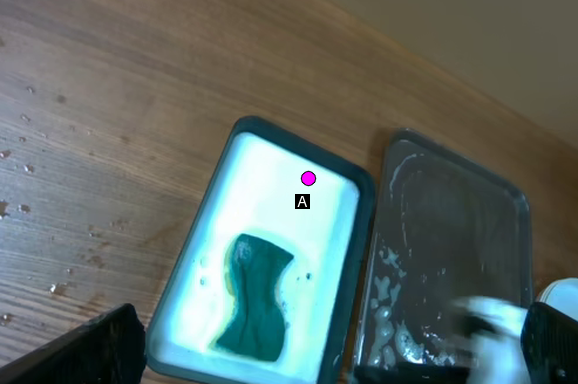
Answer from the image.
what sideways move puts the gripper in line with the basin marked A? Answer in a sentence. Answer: The left/right displacement of the basin marked A relative to the tool tip is 3.1 cm left.
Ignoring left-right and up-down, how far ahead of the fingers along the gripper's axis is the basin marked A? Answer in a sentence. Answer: The gripper's remaining advance to be level with the basin marked A is 35.3 cm.
